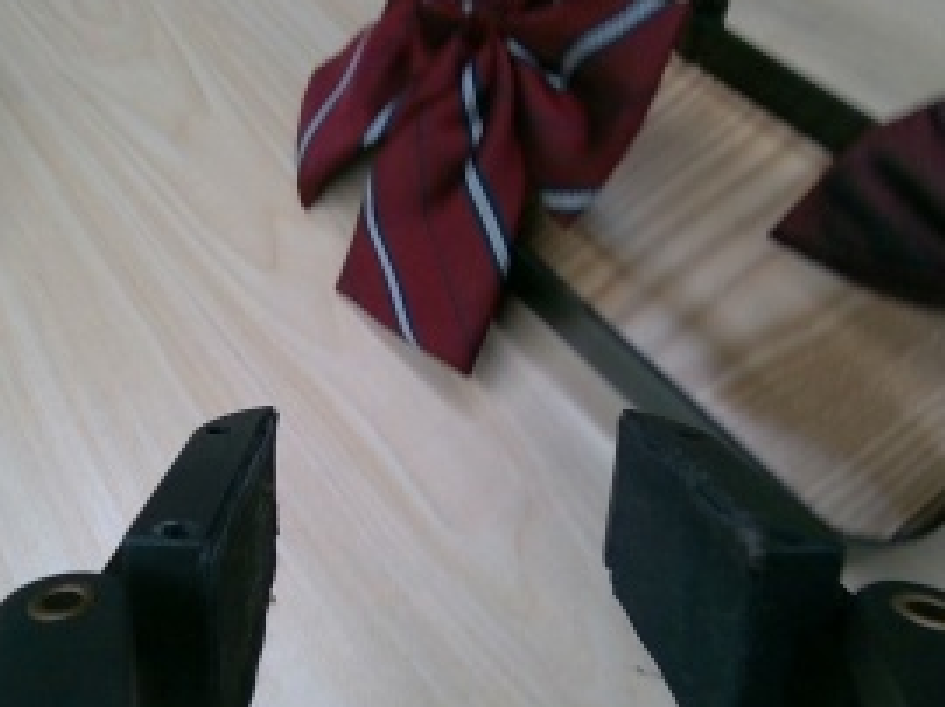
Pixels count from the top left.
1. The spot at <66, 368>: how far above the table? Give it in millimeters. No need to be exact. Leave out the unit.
0
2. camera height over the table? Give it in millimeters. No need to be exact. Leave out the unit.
218
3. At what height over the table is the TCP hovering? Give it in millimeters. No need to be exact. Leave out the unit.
112
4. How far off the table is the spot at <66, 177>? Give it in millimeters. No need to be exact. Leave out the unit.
0
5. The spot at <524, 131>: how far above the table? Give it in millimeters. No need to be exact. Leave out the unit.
49
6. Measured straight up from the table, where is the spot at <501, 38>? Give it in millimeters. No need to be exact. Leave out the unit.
55
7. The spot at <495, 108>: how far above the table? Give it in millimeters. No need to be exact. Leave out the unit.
49
